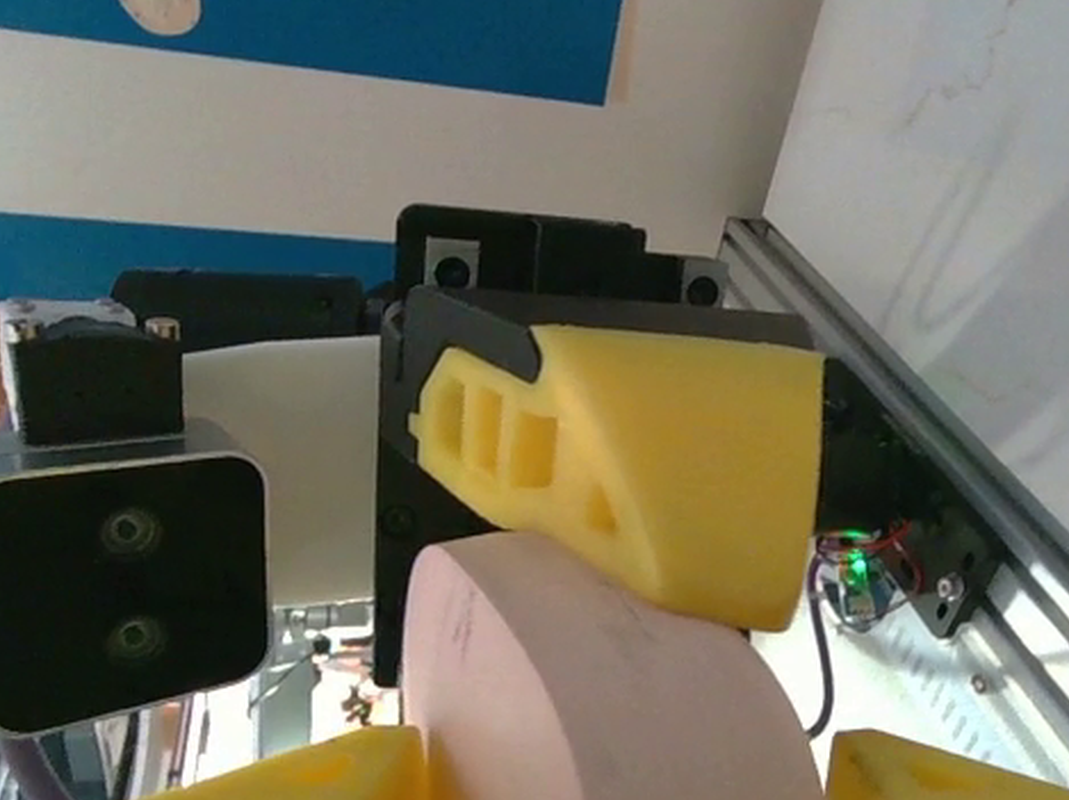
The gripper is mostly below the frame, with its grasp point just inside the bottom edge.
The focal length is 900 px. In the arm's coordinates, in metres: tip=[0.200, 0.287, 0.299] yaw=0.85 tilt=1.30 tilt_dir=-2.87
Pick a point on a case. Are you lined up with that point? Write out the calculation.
Case: pixel (621, 787)
Going straight down, the gripper lands at: (628, 764)
Offset right in the picture ≈ 0.023 m
Offset up in the picture ≈ 0.004 m
Picture right, in the arm's axes = (cos(yaw), sin(yaw)) = (cos(0.85), sin(0.85)) = (0.660, 0.751)
Picture up, in the arm's axes = (-sin(yaw), cos(yaw)) = (-0.751, 0.660)
Move = offset right × picture right + offset up × picture up = 0.023 × (0.660, 0.751) + 0.004 × (-0.751, 0.660) = (0.012, 0.020) m
Goal = tip + move = (0.200, 0.287) + (0.012, 0.020) = (0.212, 0.307) m
Length of the move = √(0.012² + 0.020²) = 0.023 m
Lined up (within 0.02 m)? 0.023 ≥ 0.02, so no
